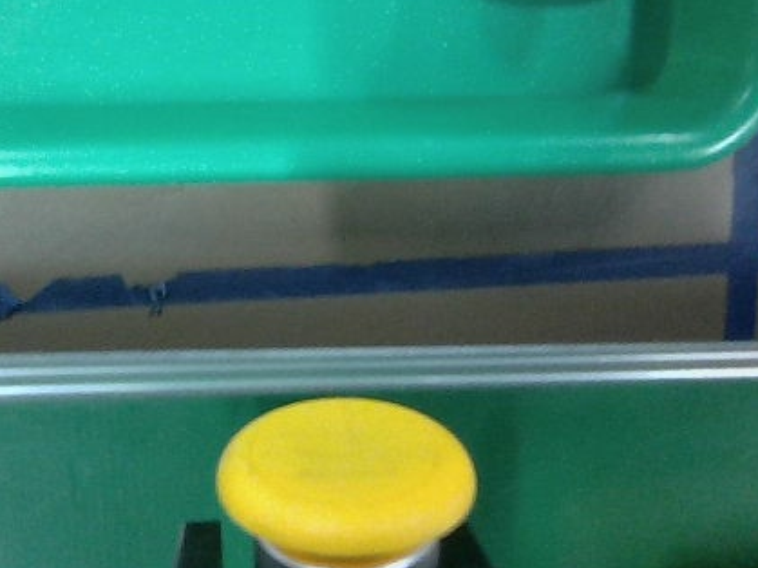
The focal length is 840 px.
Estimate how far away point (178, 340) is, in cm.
25.3
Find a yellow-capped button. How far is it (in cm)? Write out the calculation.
Pixel: (341, 482)
Edges: (217, 482), (474, 482)
Size in pixels = 474 - 217 = 257 px
Real size: about 4.3 cm
Distance = focal length * real size / size in pixels = 840 * 4.3 / 257 = 14.1 cm
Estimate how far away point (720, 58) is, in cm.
22.9
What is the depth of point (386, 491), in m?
0.14
